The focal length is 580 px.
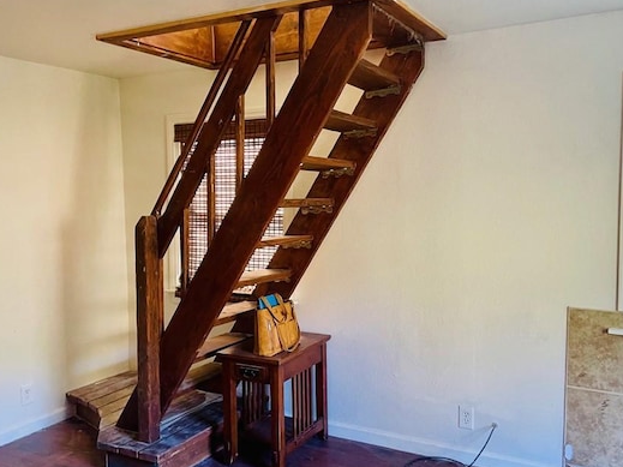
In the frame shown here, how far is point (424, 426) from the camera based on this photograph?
323 cm

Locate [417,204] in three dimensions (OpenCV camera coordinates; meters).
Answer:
(0.59, -0.16, 3.20)

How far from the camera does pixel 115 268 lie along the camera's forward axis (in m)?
4.30

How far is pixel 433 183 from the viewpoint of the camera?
3148 millimetres

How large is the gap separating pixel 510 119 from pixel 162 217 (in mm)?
1874

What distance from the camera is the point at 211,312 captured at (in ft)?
9.54

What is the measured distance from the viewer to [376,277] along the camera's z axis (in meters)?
3.35

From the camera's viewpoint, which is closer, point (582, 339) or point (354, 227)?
point (582, 339)

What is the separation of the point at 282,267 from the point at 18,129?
5.96 ft

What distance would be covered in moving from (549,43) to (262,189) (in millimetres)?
1580

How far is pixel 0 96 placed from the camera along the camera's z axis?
347cm

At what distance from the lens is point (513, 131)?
2923 mm

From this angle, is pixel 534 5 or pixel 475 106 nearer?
pixel 534 5

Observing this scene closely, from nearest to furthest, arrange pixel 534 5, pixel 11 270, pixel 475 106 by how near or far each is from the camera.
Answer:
pixel 534 5 → pixel 475 106 → pixel 11 270

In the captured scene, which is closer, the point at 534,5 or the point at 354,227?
the point at 534,5

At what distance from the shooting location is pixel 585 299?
109 inches

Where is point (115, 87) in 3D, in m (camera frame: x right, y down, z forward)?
(-1.42, -1.06, 4.24)

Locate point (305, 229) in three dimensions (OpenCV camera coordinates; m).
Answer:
(-0.04, -0.02, 3.46)

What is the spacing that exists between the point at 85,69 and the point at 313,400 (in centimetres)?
263

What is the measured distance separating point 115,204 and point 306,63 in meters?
2.32

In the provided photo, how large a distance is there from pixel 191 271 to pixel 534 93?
8.30ft

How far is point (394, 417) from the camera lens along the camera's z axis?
333cm

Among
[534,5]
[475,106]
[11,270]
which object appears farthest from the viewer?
[11,270]
